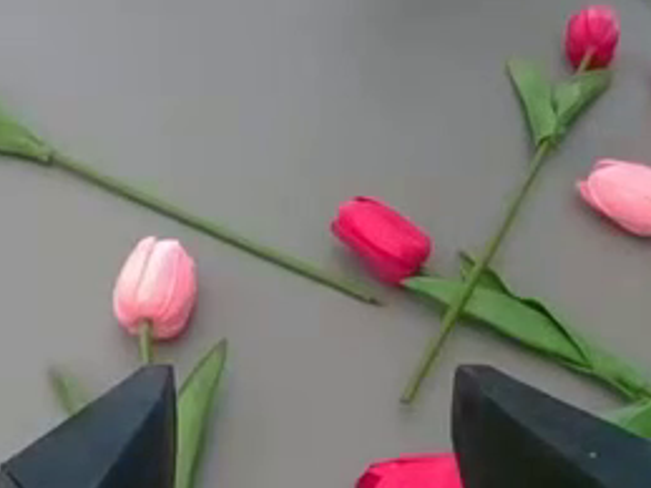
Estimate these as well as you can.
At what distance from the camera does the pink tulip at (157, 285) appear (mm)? 334 mm
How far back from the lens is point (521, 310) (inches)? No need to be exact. 15 in
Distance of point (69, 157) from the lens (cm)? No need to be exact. 41 cm
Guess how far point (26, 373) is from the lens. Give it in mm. 324 mm
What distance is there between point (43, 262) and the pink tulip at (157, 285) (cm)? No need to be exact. 7 cm
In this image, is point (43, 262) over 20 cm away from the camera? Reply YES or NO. YES
